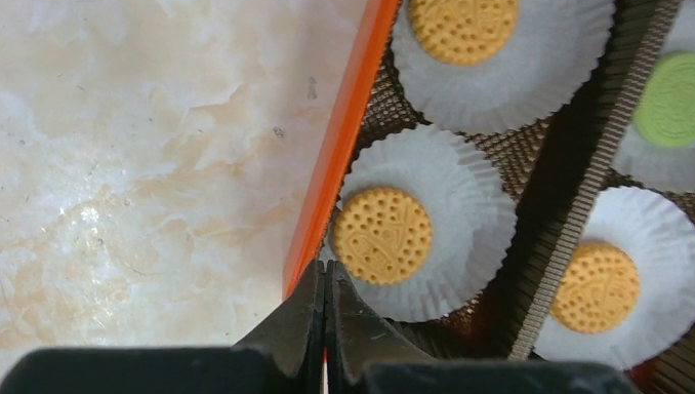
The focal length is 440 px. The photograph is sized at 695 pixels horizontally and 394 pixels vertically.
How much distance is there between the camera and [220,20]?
199mm

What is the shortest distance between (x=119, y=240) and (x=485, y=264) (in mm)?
178

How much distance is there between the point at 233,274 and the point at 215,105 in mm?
83

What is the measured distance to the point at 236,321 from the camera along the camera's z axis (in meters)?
0.224

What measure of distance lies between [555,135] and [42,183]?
241 millimetres

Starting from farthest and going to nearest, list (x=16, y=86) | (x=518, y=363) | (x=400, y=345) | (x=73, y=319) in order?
1. (x=73, y=319)
2. (x=16, y=86)
3. (x=400, y=345)
4. (x=518, y=363)

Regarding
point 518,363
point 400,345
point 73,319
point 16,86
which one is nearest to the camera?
point 518,363

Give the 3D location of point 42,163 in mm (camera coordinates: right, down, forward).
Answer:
(-143, -16, 199)

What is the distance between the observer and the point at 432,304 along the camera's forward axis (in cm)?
21.7

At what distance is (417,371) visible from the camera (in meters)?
0.032

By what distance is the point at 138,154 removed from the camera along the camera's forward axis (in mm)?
204

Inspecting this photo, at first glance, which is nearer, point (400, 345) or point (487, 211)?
point (400, 345)

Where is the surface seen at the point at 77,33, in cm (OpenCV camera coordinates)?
(-12.0, -7.3, 19.2)

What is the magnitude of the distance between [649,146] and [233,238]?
0.696 ft

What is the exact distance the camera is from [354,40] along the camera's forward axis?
20.5 centimetres

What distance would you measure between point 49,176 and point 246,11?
0.393 feet

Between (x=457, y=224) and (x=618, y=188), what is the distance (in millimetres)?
83

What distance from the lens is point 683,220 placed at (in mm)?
223

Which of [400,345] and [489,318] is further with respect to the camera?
[489,318]

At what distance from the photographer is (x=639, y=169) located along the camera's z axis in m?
0.224

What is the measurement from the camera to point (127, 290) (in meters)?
0.214

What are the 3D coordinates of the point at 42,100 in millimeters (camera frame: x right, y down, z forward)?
(-139, -44, 195)
